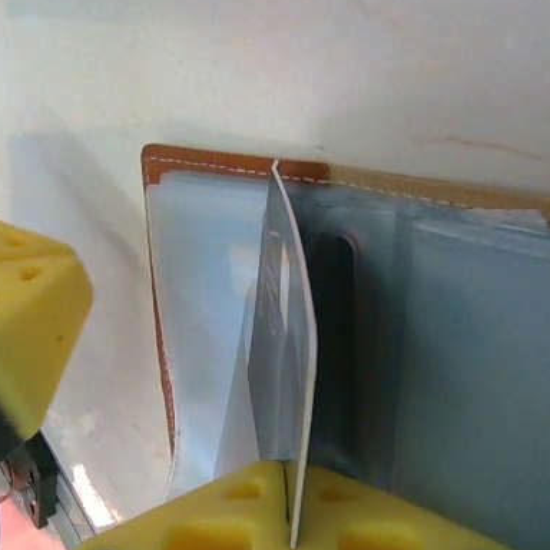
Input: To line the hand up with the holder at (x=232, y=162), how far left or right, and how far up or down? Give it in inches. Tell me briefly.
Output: Slide 0.5 inches to the left and 1.7 inches up.
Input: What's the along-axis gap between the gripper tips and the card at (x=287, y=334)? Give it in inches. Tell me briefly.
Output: Still 0.4 inches.
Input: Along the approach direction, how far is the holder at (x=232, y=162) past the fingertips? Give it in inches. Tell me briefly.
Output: 1.9 inches more.
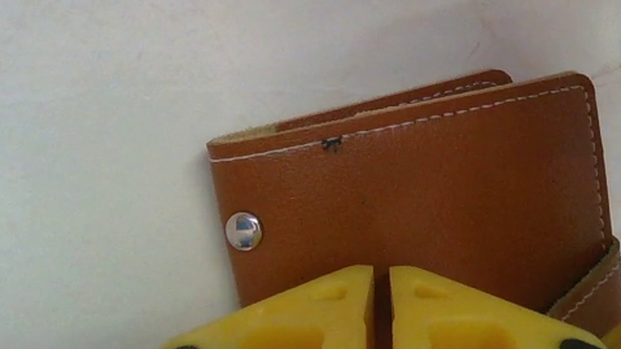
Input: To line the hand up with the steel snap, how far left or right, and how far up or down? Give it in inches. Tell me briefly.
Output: Slide 0.9 inches to the left and 0.6 inches up.
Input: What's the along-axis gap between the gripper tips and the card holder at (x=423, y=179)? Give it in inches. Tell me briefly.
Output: Still 0.4 inches.
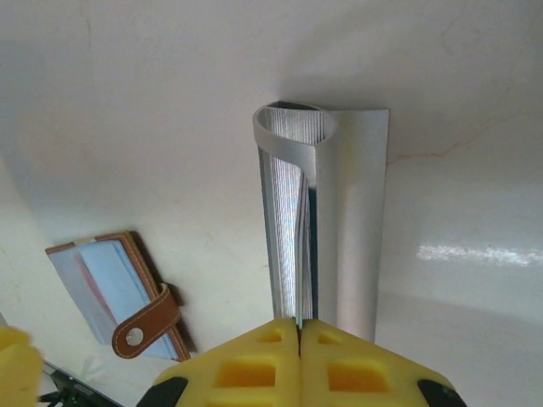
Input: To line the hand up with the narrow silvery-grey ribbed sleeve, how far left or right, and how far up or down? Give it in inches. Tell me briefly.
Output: Slide 0.7 inches to the right and 0.4 inches up.
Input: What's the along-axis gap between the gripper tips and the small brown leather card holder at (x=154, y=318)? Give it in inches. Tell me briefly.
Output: Still 4.0 inches.
